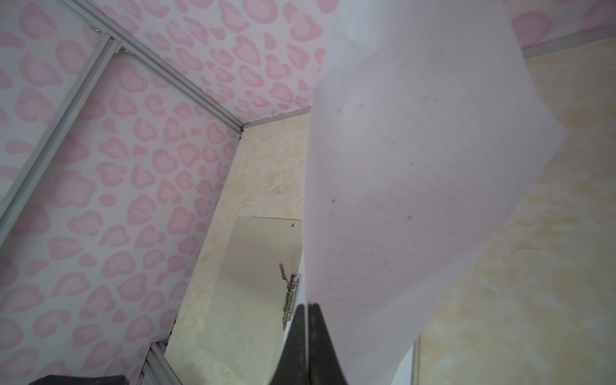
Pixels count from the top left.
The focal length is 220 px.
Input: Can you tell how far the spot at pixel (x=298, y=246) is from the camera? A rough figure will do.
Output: Approximately 46 cm.
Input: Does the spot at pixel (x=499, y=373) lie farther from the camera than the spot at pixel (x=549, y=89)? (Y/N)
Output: N.
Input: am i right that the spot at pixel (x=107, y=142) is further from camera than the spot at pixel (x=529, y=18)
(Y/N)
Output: Y.
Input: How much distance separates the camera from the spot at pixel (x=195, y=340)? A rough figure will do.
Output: Approximately 55 cm.
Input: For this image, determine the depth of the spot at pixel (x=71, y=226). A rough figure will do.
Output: Approximately 53 cm.
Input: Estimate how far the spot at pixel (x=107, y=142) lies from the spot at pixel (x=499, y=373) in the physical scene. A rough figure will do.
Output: Approximately 87 cm.
